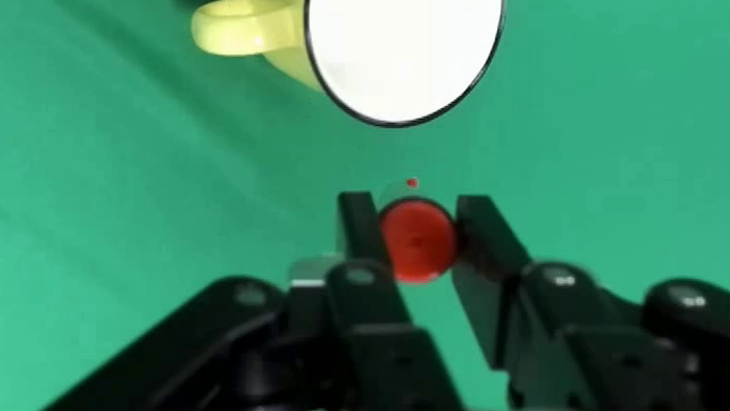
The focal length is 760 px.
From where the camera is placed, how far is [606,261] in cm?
56.2

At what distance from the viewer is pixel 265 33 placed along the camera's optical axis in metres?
0.294

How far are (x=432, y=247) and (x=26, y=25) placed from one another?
0.766 ft

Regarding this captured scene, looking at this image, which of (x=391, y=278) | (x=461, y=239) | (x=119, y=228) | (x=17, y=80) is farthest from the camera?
(x=119, y=228)

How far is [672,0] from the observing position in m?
0.505

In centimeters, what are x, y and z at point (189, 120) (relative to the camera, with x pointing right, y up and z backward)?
(-8.6, 4.2, -36.6)

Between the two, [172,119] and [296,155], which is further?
[296,155]

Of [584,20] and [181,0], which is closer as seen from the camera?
[181,0]

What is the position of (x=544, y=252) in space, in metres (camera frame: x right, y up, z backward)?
(0.118, -0.030, -0.527)

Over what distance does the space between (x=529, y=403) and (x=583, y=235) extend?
0.426m

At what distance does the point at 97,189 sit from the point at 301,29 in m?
0.135

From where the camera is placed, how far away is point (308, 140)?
404 mm

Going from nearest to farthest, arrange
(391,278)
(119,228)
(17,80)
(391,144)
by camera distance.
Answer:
(391,278)
(17,80)
(119,228)
(391,144)

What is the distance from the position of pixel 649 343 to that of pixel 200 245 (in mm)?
311

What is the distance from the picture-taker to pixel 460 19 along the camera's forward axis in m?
0.335

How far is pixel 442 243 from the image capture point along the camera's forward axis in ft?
0.541

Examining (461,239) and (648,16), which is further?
(648,16)

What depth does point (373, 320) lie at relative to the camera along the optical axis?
0.114 m

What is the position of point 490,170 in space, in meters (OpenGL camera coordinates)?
(0.076, 0.022, -0.478)

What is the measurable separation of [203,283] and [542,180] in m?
0.230

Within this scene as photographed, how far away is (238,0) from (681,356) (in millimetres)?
261

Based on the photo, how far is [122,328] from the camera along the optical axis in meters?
0.385

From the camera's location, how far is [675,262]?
603 millimetres
